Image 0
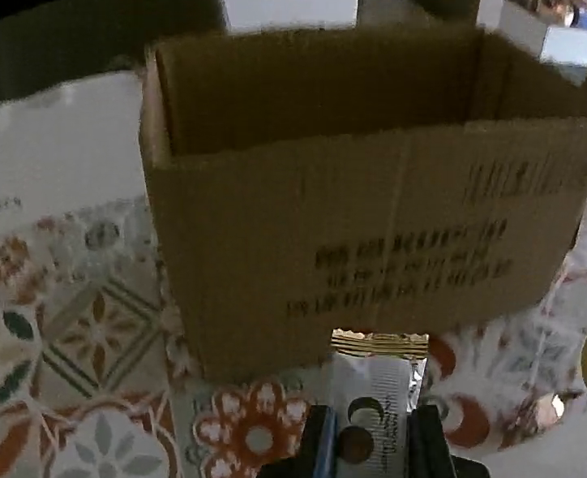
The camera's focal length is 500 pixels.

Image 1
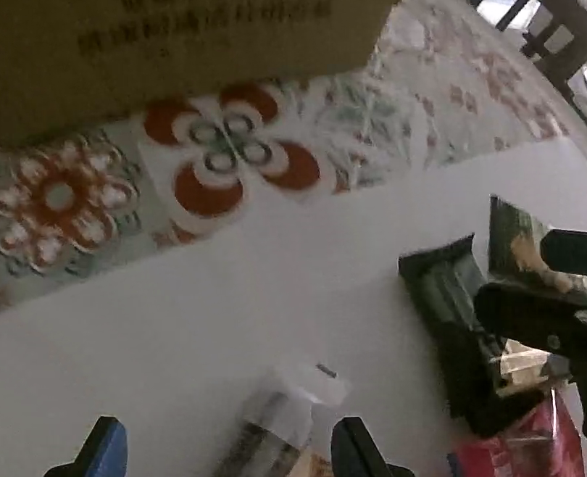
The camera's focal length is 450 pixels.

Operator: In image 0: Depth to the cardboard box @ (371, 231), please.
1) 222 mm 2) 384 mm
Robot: 1
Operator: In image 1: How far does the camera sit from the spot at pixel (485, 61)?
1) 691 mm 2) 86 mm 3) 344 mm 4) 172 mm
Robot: 3
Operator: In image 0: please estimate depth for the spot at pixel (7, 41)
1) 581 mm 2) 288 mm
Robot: 1
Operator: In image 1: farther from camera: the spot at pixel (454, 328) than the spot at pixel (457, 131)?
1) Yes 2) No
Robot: 2
